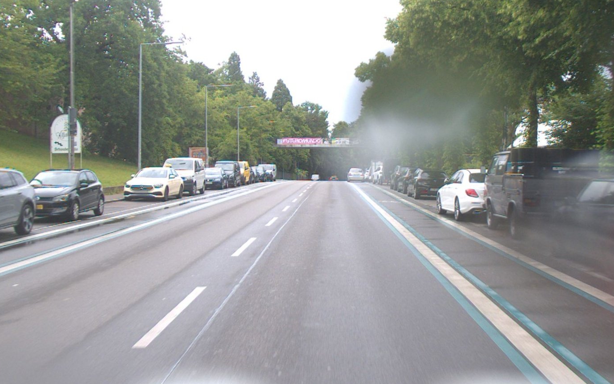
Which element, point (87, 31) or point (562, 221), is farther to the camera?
point (87, 31)

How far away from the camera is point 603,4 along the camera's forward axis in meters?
19.1

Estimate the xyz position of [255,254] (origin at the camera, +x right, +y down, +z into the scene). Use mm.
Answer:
(-857, 985, 12031)

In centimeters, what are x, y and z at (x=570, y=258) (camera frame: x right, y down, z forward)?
(442, 107, 1190)

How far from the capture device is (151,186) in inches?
1262

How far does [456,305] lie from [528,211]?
7.53m

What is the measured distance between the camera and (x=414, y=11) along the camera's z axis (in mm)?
25094

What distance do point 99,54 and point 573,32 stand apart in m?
43.9

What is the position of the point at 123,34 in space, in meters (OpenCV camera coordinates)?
(-13.30, -10.85, 52.42)

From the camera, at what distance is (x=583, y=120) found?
3585 centimetres

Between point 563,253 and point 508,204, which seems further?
point 508,204

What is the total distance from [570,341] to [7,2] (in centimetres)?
4514

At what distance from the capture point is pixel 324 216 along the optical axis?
20.5m

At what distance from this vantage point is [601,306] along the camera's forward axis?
782 centimetres

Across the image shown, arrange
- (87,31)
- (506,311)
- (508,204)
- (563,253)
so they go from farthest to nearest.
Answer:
(87,31)
(508,204)
(563,253)
(506,311)

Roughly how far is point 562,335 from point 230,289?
13.2ft

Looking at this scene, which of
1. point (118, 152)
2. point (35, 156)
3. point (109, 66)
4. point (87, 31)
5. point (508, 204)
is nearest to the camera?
point (508, 204)

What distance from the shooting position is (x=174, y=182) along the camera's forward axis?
111 ft

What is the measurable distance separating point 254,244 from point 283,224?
4347 mm

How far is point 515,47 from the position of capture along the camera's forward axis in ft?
91.4

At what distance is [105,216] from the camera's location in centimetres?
2276

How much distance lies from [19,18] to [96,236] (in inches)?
1349
